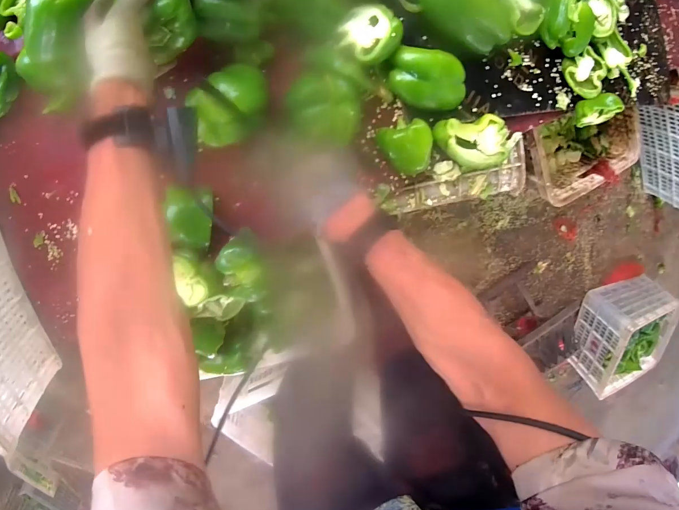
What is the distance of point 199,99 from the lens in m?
0.330

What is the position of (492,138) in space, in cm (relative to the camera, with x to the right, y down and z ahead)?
(20.7, -15.2, 41.6)

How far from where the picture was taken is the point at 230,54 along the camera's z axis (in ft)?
1.239

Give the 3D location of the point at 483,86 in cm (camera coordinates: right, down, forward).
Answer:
(20.8, -23.3, 42.2)

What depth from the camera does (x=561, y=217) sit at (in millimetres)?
922

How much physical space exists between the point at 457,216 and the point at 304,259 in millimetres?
483

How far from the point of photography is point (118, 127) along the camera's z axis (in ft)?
0.645

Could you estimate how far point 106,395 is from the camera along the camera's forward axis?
0.136 meters

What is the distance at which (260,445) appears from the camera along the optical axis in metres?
0.755

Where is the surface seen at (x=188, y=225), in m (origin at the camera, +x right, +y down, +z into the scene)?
(-0.204, -0.039, 0.441)

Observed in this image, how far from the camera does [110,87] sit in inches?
7.66

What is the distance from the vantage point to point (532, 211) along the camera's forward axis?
36.13 inches

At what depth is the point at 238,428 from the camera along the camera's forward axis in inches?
29.62
